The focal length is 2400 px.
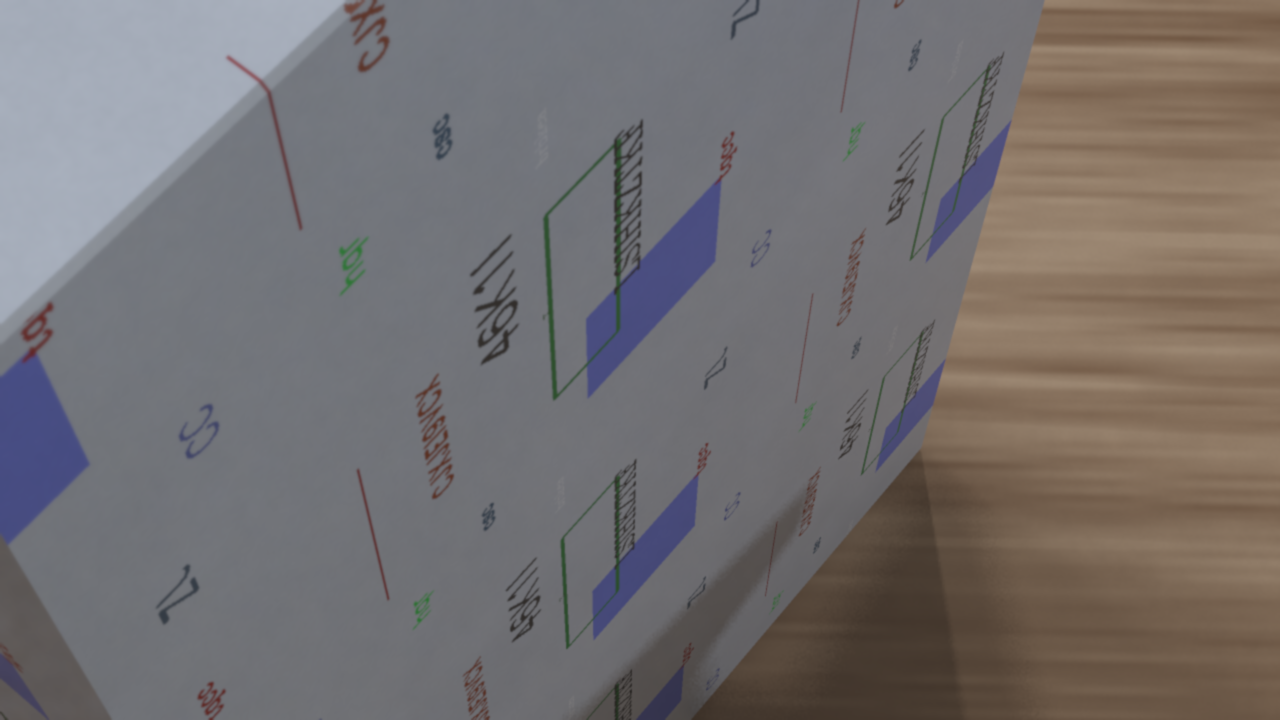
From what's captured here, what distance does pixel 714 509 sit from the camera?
1.300ft

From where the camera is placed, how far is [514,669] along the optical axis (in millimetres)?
353

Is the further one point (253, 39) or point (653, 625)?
point (653, 625)

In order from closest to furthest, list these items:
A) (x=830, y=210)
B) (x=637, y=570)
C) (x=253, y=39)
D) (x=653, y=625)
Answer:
(x=253, y=39), (x=830, y=210), (x=637, y=570), (x=653, y=625)

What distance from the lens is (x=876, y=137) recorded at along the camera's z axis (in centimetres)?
33.9

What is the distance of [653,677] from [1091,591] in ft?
0.38

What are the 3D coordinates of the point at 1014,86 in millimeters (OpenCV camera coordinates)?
(61, -44, 389)

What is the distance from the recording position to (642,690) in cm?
43.6

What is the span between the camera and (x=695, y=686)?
0.47 m

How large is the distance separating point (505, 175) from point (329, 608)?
0.203ft

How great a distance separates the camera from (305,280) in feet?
0.70

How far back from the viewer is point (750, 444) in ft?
1.28

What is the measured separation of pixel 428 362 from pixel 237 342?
4.2 centimetres

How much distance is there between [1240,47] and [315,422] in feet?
1.26

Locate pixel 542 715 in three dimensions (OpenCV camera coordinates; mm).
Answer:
(-16, 57, 385)

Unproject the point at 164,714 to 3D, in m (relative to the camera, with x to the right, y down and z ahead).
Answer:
(-0.049, 0.037, 0.249)

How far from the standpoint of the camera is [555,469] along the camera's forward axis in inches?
12.19

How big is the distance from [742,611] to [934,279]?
0.08 meters

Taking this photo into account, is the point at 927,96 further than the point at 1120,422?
No

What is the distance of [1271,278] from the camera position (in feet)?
1.77

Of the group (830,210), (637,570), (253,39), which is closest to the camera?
(253,39)

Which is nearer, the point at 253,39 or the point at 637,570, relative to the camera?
the point at 253,39

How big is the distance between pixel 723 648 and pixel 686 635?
0.04 metres
